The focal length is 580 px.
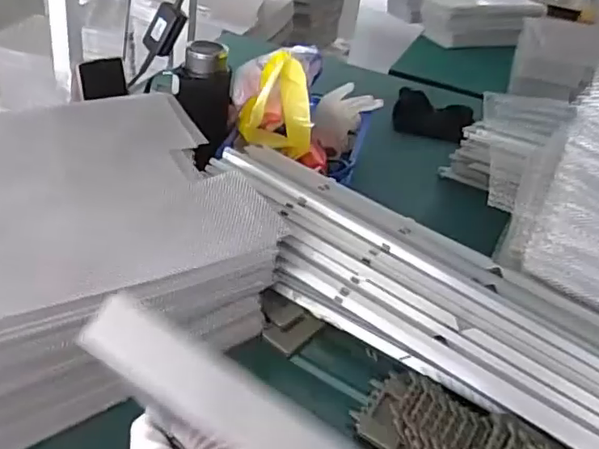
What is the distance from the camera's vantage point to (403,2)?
5.325 ft

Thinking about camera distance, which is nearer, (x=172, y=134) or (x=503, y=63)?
(x=172, y=134)

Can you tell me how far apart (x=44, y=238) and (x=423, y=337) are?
402 millimetres

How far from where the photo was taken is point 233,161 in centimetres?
71.5

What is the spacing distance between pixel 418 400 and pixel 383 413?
0.131 ft

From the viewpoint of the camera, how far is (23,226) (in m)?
0.563

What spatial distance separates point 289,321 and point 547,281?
289 millimetres

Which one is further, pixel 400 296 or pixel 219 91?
pixel 219 91

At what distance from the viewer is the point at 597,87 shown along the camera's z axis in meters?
0.516

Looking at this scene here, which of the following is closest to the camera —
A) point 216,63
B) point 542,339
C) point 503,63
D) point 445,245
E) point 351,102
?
point 542,339

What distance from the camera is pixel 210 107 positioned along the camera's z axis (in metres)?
0.864

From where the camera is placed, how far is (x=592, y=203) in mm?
546

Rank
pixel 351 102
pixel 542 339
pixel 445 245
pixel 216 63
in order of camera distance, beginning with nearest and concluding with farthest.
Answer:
pixel 542 339, pixel 445 245, pixel 216 63, pixel 351 102

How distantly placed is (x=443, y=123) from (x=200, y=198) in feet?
2.235

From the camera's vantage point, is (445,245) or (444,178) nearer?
(445,245)

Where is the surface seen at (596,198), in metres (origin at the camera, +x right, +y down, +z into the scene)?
(0.258, -0.024, 0.538)

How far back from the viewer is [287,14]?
2.002m

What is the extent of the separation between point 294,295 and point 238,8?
120.0cm

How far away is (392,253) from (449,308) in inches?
3.11

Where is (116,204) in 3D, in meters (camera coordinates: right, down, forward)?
(-0.203, -0.022, 0.632)

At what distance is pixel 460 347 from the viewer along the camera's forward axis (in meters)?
0.607

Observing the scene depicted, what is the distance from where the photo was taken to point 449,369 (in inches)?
24.91

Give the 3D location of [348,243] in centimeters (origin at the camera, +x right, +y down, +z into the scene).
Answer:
(5.2, 2.0, 64.8)
